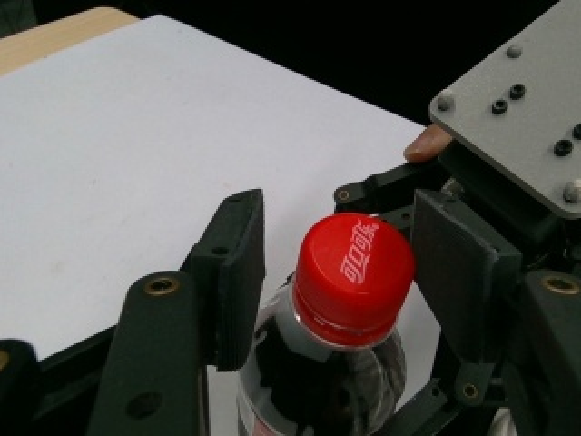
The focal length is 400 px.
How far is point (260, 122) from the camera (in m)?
0.44
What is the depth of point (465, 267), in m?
0.09
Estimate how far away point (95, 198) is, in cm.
32.5
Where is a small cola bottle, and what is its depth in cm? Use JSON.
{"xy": [322, 373], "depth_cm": 12.2}
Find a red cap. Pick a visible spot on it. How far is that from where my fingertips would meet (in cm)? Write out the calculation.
Where the fingertips would meet: pixel (346, 244), depth: about 11.4 cm
Red cap: pixel (353, 277), depth: about 10.7 cm
Ahead = object depth - fingertip depth = 10.7 - 11.4 = -0.7 cm
Right of the fingertips: about 0.1 cm
Down from the fingertips: about 0.9 cm
Straight-line distance = sqrt(ahead^2 + right^2 + down^2) = sqrt((-0.7)^2 + 0.1^2 + 0.9^2) = 1.1 cm
